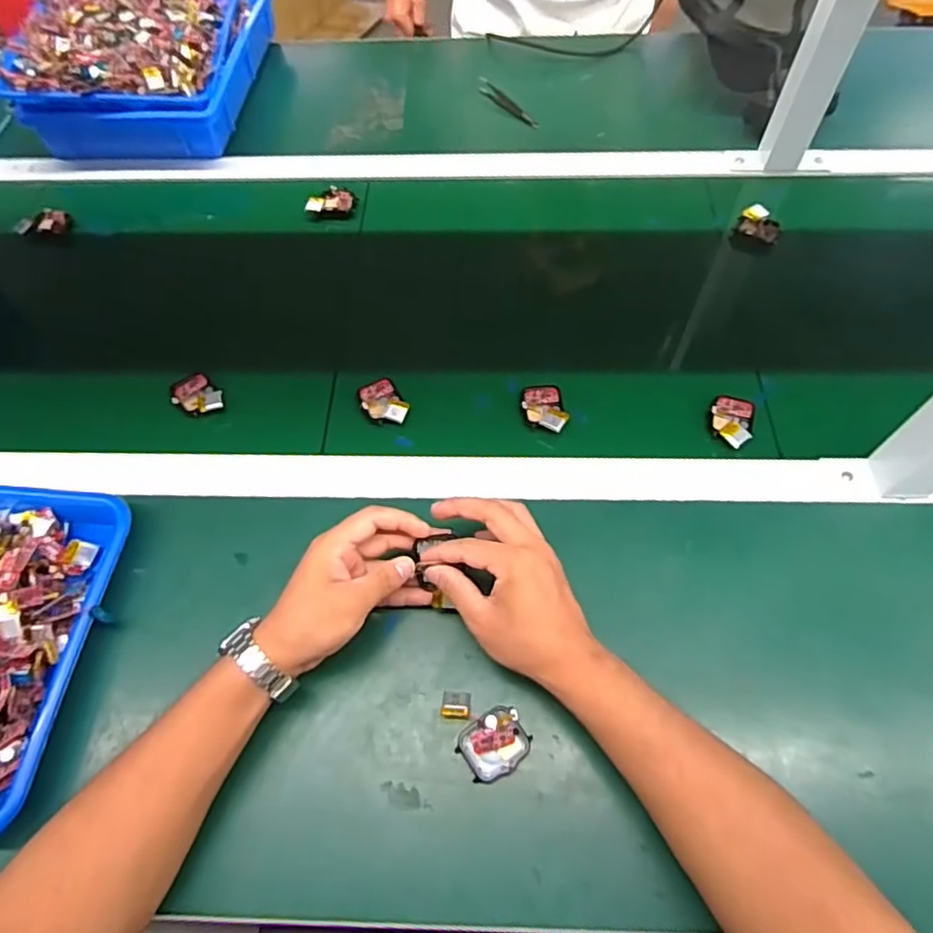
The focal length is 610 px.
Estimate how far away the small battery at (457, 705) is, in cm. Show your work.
Edge pixels: (441, 705), (470, 705)
True size ≈ 2.1 cm
Size in the image = 470 − 441 = 29 px
Distance from the camera = focal length × true size ÷ size in the image = 610 × 2.1 ÷ 29 = 44.2 cm
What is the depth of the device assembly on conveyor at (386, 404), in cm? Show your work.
Edge pixels: (359, 406), (410, 406)
True size ≈ 4.8 cm
Size in the image = 410 − 359 = 51 px
Distance from the camera = focal length × true size ÷ size in the image = 610 × 4.8 ÷ 51 = 57.4 cm
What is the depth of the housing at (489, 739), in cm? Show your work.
Edge pixels: (455, 751), (518, 712)
True size ≈ 5.2 cm
Size in the image = √((518 − 455)² + (751 − 712)²) = 74 px
Distance from the camera = focal length × true size ÷ size in the image = 610 × 5.2 ÷ 74 = 42.9 cm
